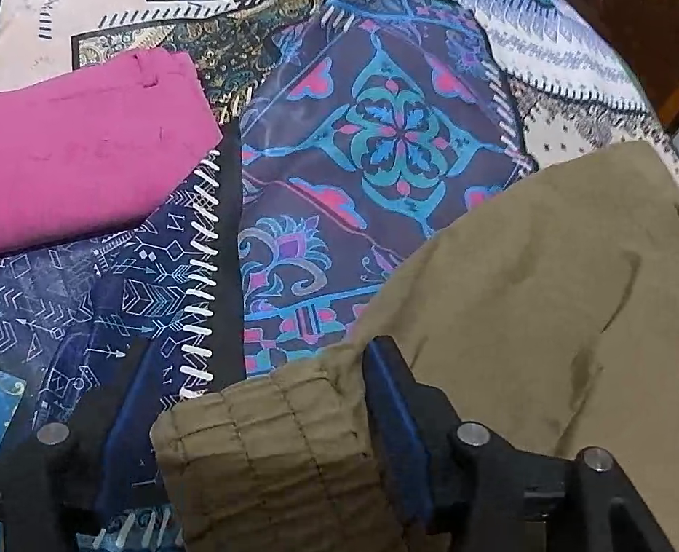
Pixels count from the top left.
- viewer distance to the point at (477, 135): 26.6 cm
- viewer distance to the point at (263, 454): 10.7 cm
- viewer distance to the point at (295, 186): 21.6 cm
- viewer distance to the point at (193, 189): 21.3 cm
